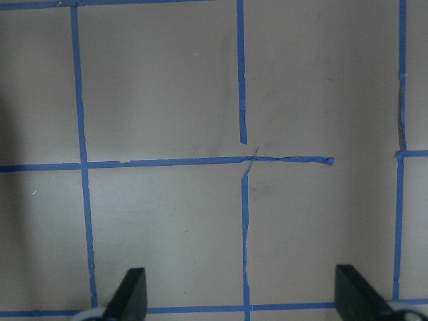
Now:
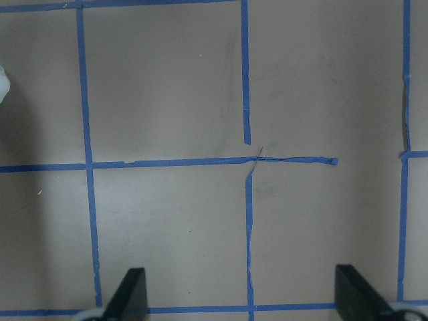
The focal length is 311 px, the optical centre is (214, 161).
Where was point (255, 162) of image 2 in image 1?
[251, 162]
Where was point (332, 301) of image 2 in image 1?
[331, 301]
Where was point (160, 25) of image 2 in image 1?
[156, 23]
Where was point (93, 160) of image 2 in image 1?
[88, 160]
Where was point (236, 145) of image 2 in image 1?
[232, 144]
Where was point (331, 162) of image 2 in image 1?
[327, 161]
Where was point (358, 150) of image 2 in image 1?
[354, 149]
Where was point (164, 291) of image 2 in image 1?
[160, 291]
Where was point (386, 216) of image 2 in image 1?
[382, 215]
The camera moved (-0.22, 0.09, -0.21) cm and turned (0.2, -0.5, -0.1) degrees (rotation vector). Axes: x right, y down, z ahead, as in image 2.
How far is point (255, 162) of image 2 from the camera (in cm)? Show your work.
Same point in image 1: (251, 162)
Lens distortion: small
Corrected for the turn = (251, 162) rotated by (-0.2, 0.5, 0.1) degrees = (254, 163)
Disparity in x = 254 - 255 = -1 px, too small to triangulate
Depth by eye ≈ 48.0 cm
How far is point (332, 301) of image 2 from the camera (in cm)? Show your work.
Same point in image 1: (331, 301)
Lens distortion: small
Corrected for the turn = (331, 301) rotated by (-0.2, 0.5, 0.1) degrees = (334, 303)
Disparity in x = 334 - 332 = 2 px, too small to triangulate
Depth by eye ≈ 50.3 cm
